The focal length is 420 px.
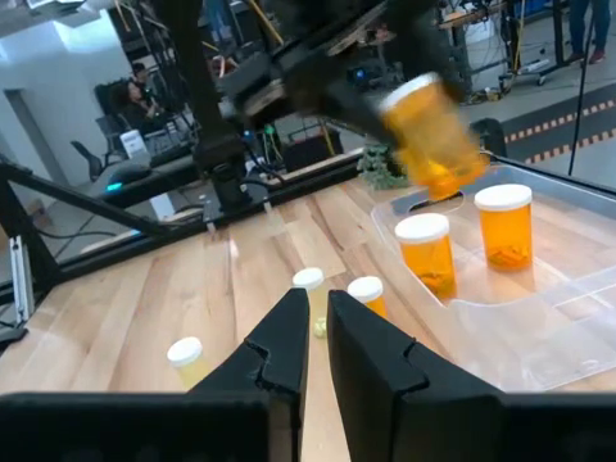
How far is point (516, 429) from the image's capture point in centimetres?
3.8

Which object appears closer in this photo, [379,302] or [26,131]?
[379,302]

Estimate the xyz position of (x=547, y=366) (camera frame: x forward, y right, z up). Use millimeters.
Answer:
(266, 150, -85)

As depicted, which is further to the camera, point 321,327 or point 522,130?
point 522,130

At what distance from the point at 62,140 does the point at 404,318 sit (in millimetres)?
5031

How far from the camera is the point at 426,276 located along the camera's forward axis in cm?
37.3

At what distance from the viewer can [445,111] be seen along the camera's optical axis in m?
0.261

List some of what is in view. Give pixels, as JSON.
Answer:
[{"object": "clear bin", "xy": [593, 289]}]

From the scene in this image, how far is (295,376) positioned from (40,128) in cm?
530.9

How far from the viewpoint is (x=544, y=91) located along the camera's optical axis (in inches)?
158.51

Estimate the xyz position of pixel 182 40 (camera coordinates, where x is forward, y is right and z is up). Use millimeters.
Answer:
(557, -172, 262)

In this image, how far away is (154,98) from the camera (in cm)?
405.0

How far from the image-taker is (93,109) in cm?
438.5

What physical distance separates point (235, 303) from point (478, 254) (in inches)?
10.70

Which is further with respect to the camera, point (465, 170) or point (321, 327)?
point (321, 327)

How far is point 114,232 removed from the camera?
33.14 inches

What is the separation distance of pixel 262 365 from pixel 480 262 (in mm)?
399

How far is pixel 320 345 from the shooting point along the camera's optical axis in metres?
0.377
